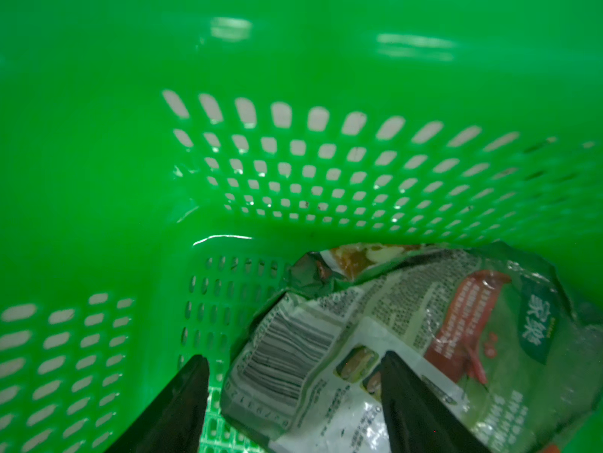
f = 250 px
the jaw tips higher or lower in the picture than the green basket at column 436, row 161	lower
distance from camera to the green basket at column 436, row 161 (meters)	0.063
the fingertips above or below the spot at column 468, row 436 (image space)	above
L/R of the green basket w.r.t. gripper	right
